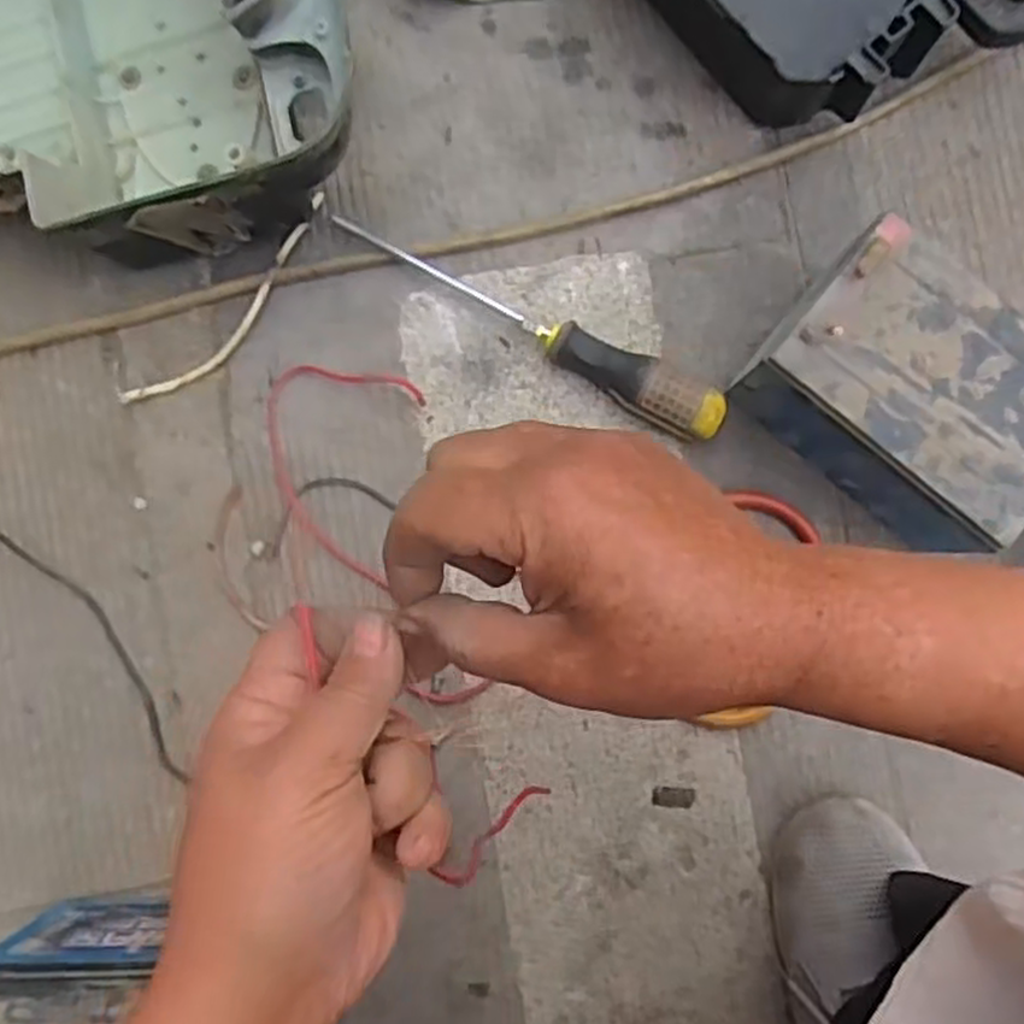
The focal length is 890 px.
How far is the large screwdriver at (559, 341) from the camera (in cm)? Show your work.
Edges: (327, 217), (723, 425)
Physical size across the line of sight ~ 25.9 cm
Size in pixels = sqrt((723 - 327)**2 + (425 - 217)**2) = 447 px
Distance = focal length * physical size / size in pixels = 890 * 25.9 / 447 = 51.6 cm
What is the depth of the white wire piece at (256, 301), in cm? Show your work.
Edges: (325, 195), (122, 404)
Physical size across the line of sight ~ 17.0 cm
Size in pixels = sqrt((325 - 122)**2 + (404 - 195)**2) = 291 px
Distance = focal length * physical size / size in pixels = 890 * 17.0 / 291 = 52.0 cm
